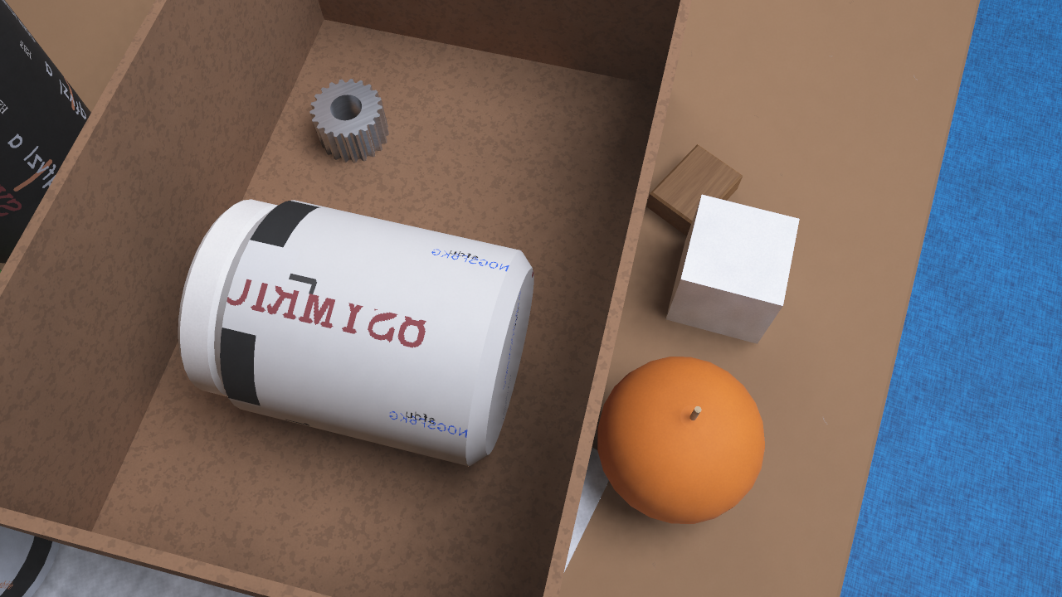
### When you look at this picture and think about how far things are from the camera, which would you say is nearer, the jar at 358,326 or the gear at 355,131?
The jar.

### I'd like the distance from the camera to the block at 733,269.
About 14.3 in.

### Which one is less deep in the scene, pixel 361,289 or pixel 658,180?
Pixel 361,289.

